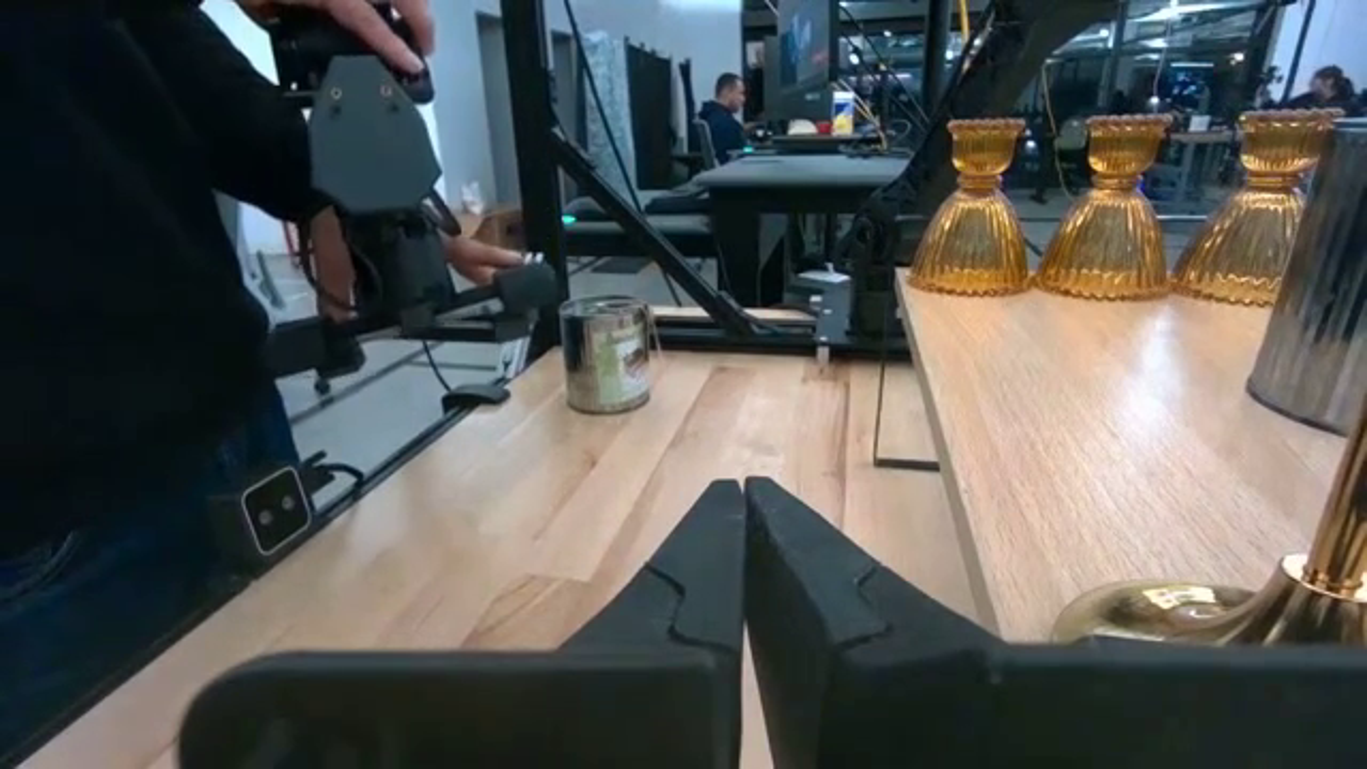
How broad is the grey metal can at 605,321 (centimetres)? 7.6 centimetres
